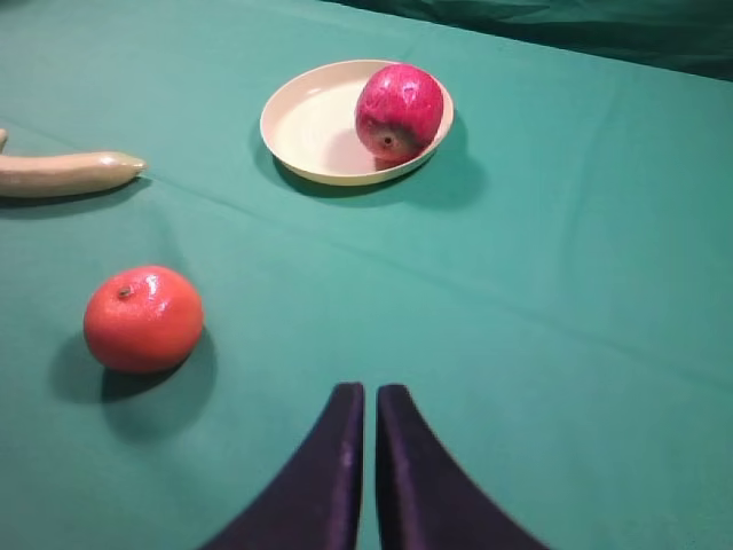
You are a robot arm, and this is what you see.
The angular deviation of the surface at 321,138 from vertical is 89°.
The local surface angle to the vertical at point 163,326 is 37°.
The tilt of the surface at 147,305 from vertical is 71°.
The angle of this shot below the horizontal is 51°.
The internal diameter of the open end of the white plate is 17 centimeters.
